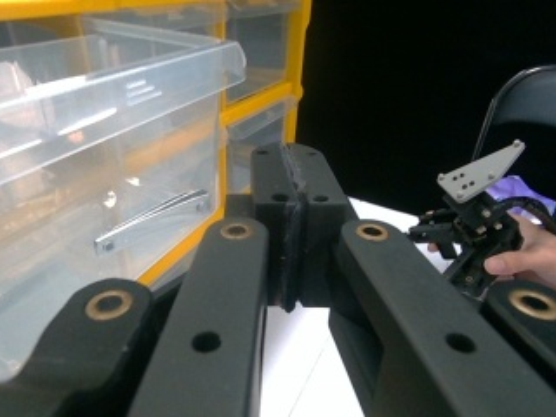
How far does the dark chair near column 549, row 86 lie from the point of view of this shot?
A) 942 mm
B) 1664 mm
A)
How far does the spot at column 513, row 39 lie from the point of view of this shot?
A) 975 mm
B) 638 mm
C) 1489 mm
D) 418 mm
A)
How far does the spot at column 26, row 40 lie from the point of view of this shot?
A) 339 mm
B) 157 mm
C) 728 mm
B)
How far does the spot at column 400, row 226 lie from the point of view of this shot?
A) 327 mm
B) 565 mm
B)
